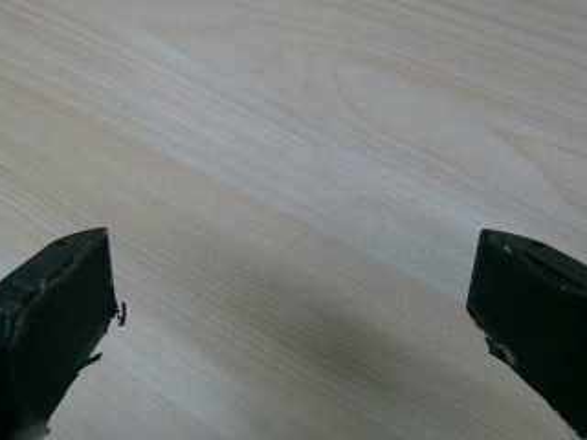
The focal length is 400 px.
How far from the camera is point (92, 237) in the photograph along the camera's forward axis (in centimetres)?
8.0

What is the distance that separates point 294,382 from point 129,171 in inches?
4.22

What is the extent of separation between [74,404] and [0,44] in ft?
0.570

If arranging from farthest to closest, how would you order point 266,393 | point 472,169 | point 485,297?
point 472,169, point 266,393, point 485,297

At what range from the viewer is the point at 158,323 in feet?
0.481

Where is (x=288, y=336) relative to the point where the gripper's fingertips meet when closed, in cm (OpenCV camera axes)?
(0.0, 3.6, 3.2)

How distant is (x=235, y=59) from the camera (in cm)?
17.8

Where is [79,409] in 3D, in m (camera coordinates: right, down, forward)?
(-0.078, 0.069, 0.138)

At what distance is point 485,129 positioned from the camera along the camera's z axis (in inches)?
6.55

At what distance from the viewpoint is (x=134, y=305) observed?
0.148m

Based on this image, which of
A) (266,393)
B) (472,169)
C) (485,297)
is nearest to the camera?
(485,297)

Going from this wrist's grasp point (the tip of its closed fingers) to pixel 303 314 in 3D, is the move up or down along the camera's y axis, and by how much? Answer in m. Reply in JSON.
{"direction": "down", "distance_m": 0.028}

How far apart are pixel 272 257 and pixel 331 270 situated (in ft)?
0.074

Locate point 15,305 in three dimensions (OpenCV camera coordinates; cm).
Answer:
(-4.3, 1.3, 5.7)

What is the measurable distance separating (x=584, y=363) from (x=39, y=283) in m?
0.092

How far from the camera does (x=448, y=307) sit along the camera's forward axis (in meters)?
0.147

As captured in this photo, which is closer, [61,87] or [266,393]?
[266,393]

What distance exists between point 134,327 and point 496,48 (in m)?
0.187

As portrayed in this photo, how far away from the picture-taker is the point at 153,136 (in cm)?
16.8

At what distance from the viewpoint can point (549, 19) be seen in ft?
0.590

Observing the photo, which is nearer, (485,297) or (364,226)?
(485,297)

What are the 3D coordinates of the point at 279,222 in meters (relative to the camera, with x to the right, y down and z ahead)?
(-0.006, 0.001, 0.157)

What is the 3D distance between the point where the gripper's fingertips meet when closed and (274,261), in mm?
41

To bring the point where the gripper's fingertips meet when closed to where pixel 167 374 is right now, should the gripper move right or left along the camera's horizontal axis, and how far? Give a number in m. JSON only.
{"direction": "left", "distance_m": 0.044}

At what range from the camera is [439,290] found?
0.149 metres

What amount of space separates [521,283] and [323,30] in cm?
14.3
